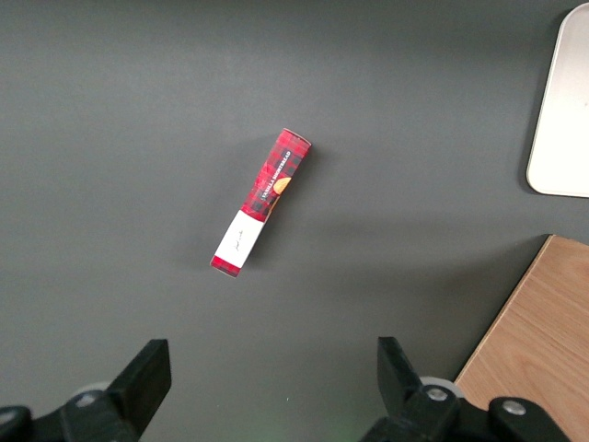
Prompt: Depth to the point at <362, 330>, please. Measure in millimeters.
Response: 623

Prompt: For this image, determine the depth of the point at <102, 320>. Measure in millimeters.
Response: 613

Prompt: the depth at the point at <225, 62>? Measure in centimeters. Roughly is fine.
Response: 51

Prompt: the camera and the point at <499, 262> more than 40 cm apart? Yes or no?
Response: yes

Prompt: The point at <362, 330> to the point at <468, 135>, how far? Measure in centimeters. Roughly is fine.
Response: 36

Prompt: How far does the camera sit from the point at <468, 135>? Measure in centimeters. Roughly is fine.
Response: 54

